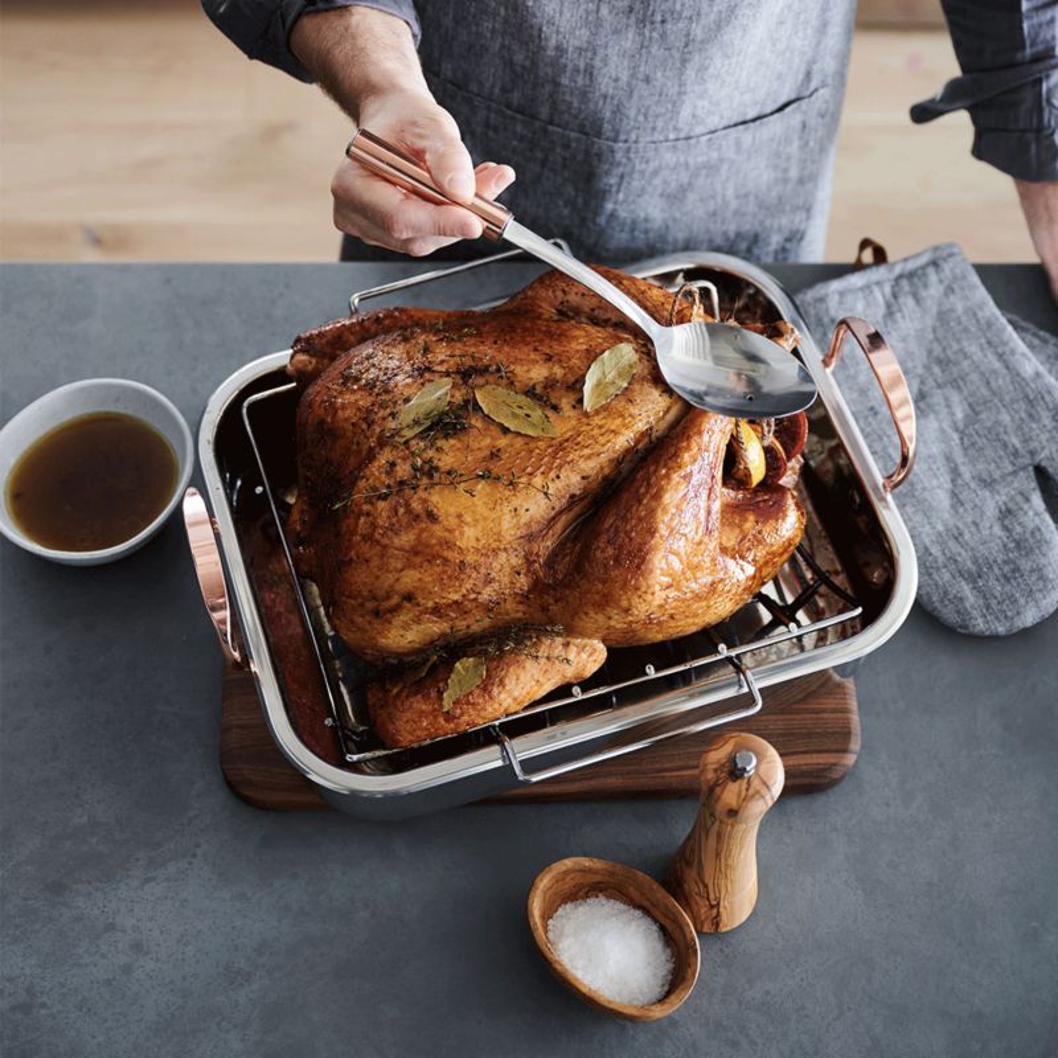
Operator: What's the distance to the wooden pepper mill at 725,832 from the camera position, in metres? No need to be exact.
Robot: 0.90 m
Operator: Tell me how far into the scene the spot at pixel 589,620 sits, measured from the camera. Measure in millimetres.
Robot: 914 mm
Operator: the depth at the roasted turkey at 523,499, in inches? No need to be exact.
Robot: 36 in
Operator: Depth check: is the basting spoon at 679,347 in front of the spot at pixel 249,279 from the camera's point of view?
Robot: yep
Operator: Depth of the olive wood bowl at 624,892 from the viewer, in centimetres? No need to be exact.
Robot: 94 cm
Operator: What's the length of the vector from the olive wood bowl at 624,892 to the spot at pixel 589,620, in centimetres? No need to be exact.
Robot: 16 cm
